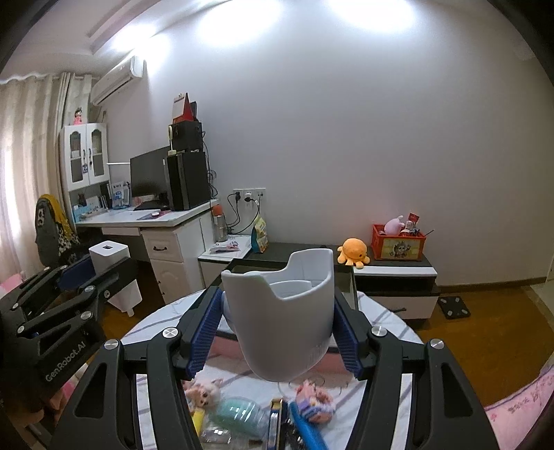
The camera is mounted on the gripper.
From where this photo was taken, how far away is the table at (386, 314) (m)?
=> 0.345
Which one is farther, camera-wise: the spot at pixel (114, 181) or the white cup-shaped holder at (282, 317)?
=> spot at pixel (114, 181)
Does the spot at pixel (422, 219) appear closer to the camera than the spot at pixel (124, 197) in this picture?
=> Yep
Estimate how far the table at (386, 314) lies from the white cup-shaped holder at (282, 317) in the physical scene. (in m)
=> 0.361
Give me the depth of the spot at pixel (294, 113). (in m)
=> 1.191
